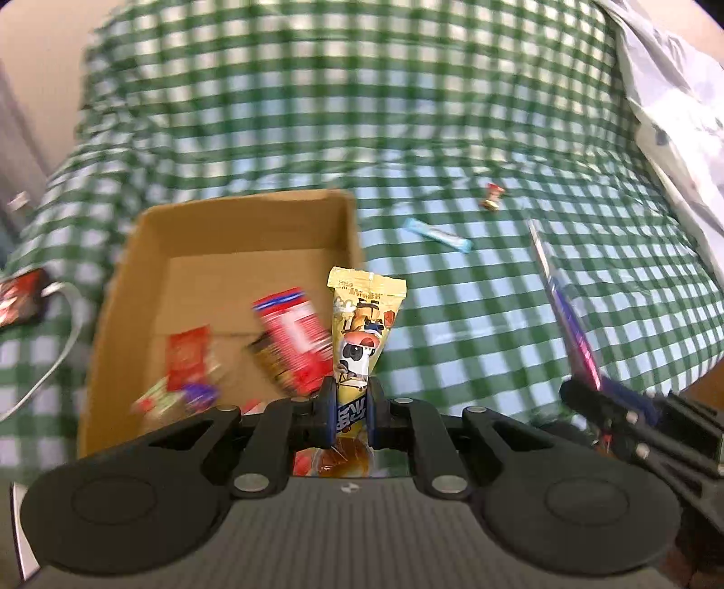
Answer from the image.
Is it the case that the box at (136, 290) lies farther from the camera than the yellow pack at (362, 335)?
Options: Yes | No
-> Yes
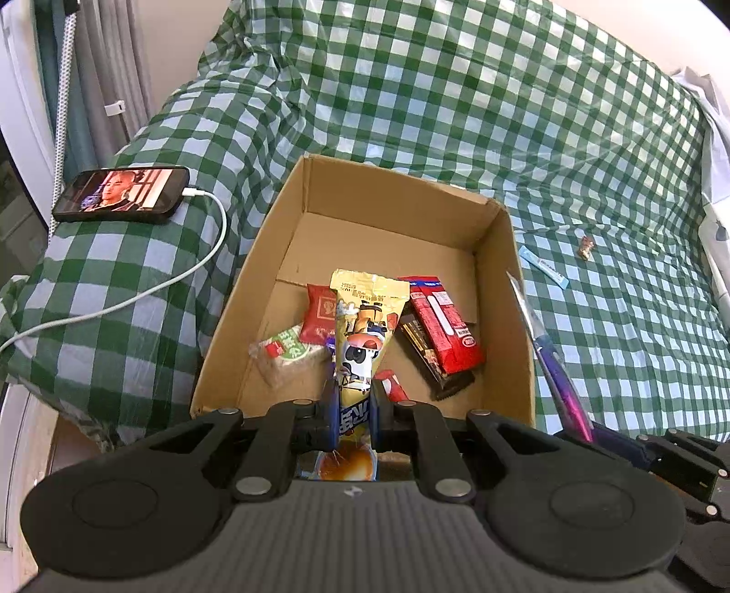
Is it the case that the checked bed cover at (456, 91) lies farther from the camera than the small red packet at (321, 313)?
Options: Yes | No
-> Yes
